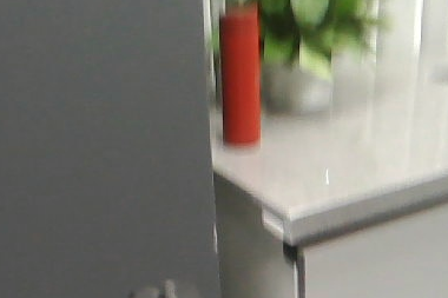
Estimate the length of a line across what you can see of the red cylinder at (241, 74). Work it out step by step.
Physical span ≈ 6.6 cm
Edge pixels: (222, 75), (260, 74)
Span in the image = √((260 − 222)² + (75 − 74)²) = 38 px
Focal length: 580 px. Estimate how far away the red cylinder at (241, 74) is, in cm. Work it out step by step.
Distance = focal length × physical span ÷ span in the image = 580 × 6.6 ÷ 38 = 100.7 cm
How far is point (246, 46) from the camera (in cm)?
99.6
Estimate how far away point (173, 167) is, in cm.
60.6
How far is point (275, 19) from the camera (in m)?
1.116
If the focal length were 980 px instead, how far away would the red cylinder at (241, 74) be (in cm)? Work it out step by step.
Distance = focal length × physical span ÷ span in the image = 980 × 6.6 ÷ 38 = 170.2 cm
